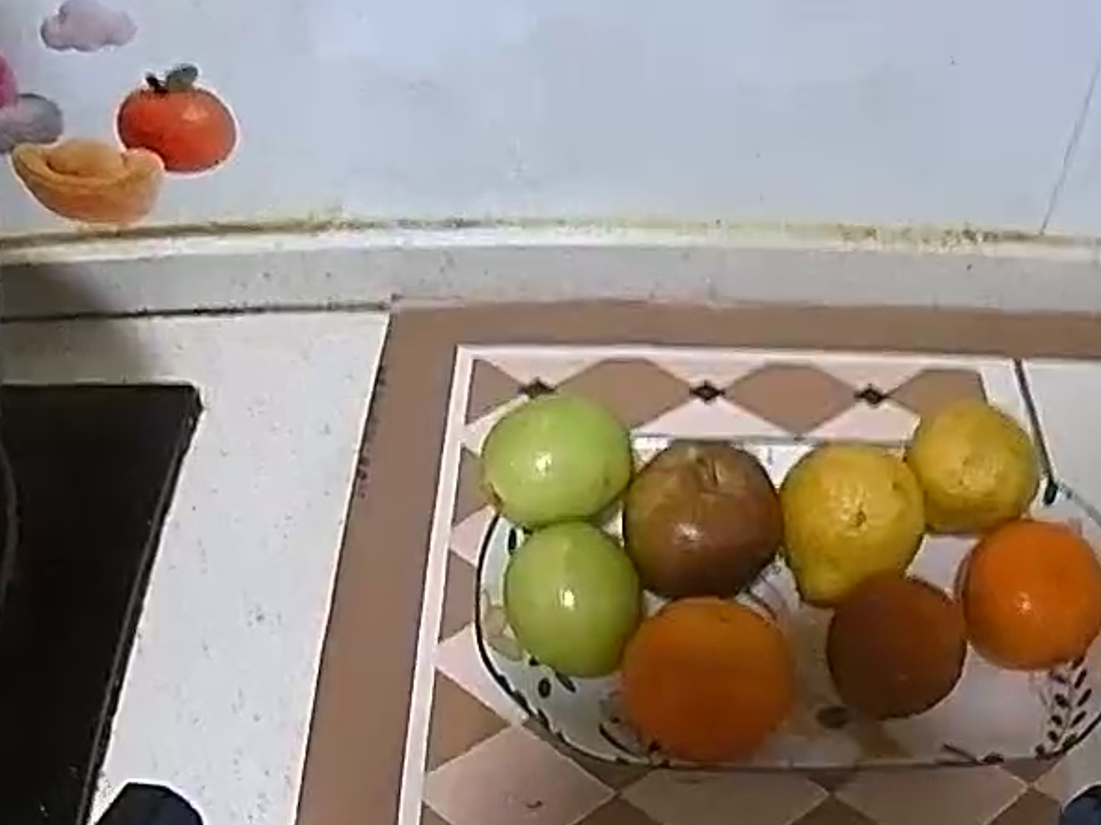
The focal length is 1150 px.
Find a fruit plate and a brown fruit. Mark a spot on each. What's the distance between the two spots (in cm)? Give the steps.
Fruit plate: pixel (1003, 716), depth ≈ 44.1 cm
Brown fruit: pixel (703, 505), depth ≈ 44.2 cm
Gap across the image ≈ 15.1 cm
Depth gap = 44.2 - 44.1 = 0.1 cm
Straight-line distance = √(gap across the image² + depth gap²) = √(15.1² + 0.1²) = 15.1 cm
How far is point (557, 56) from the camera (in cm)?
49.8
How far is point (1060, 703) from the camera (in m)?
0.442
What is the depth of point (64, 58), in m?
0.484
